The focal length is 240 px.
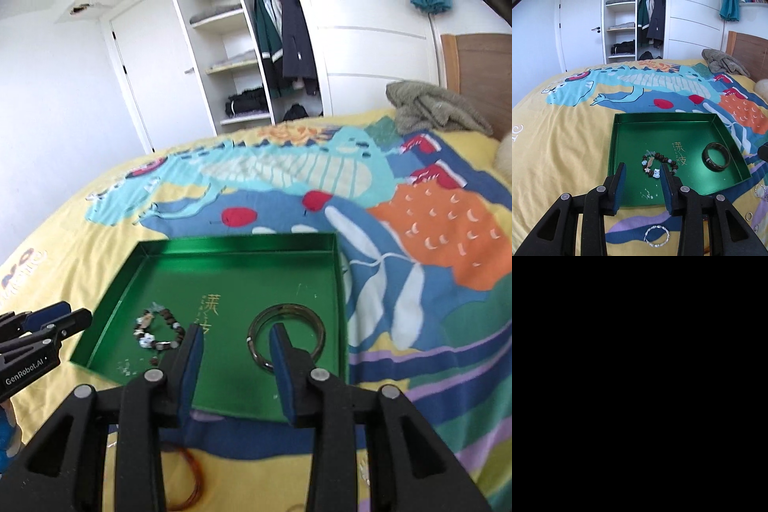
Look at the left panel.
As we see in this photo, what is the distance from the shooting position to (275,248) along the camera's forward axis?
0.324 metres

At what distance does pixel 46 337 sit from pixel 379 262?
0.331 meters

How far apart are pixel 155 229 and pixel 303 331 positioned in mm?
337

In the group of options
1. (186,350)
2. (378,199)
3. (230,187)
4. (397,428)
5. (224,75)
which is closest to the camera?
(397,428)

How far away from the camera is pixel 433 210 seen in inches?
11.59

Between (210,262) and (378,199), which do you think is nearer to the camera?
(210,262)

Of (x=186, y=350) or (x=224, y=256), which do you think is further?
(x=224, y=256)

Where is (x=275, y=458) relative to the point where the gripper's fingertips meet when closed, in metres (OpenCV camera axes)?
(0.029, 0.125, 0.020)

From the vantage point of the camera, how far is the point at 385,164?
0.476 m

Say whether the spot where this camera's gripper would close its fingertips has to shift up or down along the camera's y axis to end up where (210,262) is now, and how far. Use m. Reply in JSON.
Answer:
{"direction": "up", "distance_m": 0.031}

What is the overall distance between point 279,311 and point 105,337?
232 millimetres

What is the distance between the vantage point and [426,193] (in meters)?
0.332

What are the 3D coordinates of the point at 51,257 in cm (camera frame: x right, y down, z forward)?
(-55.2, -0.3, 47.9)

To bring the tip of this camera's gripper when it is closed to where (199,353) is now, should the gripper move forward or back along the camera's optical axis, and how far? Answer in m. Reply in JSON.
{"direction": "back", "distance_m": 0.037}

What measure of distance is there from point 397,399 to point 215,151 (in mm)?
827

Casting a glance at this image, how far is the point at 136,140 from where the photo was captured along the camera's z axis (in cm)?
214.9

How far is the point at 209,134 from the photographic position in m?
2.005

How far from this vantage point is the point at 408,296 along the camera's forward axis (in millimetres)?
217

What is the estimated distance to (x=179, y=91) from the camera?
1744mm

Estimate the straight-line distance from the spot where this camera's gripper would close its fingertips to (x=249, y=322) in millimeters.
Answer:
134

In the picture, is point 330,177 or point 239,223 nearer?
point 239,223

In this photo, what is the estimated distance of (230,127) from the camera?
5.072 feet

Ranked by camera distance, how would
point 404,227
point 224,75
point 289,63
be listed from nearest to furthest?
point 404,227, point 289,63, point 224,75

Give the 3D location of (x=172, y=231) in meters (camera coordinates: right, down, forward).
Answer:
(-0.149, -0.045, 0.417)

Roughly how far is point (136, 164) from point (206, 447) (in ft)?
3.800

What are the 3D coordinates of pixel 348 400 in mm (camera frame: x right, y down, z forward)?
(28, 42, 59)

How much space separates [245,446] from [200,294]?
0.627 ft
